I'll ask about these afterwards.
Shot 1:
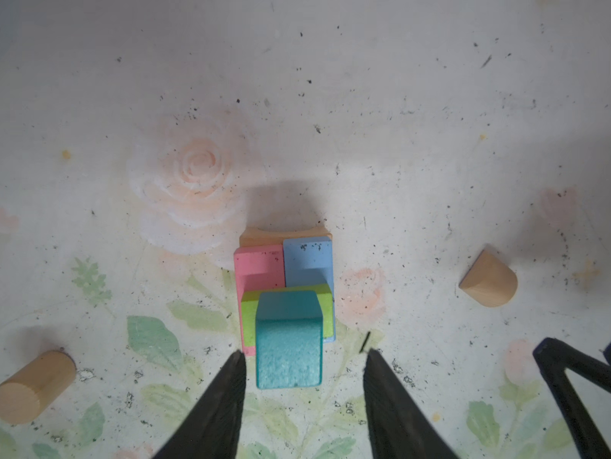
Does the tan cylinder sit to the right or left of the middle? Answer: Left
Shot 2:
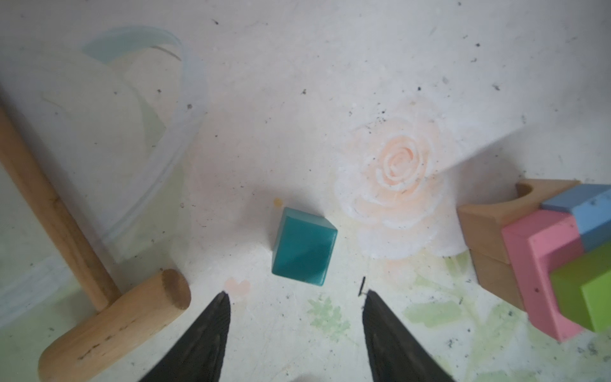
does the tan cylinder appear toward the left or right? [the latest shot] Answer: Left
